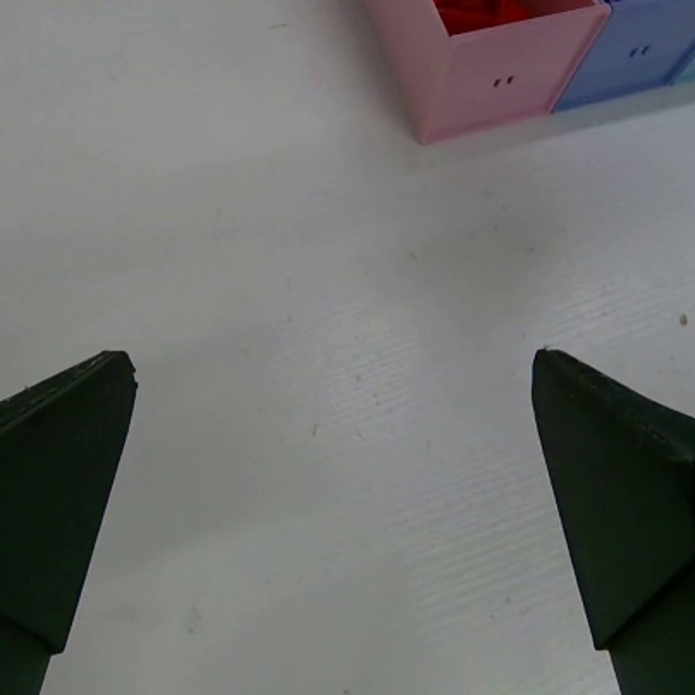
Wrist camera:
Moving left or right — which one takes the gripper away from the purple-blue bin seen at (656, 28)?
left
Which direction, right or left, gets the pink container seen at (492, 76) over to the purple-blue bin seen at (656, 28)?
right
